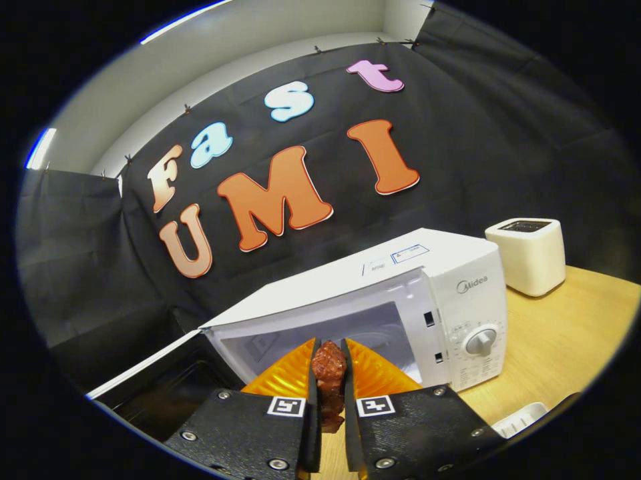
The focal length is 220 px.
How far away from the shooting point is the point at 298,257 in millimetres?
698

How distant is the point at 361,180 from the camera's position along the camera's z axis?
2.115 feet

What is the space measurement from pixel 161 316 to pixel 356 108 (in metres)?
1.335

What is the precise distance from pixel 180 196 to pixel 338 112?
2.439ft

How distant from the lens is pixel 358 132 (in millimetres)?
631

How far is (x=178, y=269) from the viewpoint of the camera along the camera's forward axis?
78.9 centimetres

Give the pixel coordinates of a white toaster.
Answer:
(527, 253)

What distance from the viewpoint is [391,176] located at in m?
0.628

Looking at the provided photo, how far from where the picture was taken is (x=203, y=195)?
2.420 ft

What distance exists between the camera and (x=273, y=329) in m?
0.254

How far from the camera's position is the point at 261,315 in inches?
10.15

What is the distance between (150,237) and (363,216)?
3.295 feet

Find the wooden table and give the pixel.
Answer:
(567,333)

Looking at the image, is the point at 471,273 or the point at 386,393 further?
the point at 471,273

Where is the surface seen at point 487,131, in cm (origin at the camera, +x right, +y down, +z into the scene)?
(63.9, -49.2, 52.1)

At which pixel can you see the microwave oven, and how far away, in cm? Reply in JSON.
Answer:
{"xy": [433, 266], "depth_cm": 19.0}

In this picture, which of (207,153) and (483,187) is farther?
(207,153)

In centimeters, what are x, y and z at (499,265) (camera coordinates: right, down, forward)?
(18.3, 2.9, 15.8)

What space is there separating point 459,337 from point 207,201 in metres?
0.868

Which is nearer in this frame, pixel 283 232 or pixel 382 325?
pixel 382 325

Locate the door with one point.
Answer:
(165, 393)
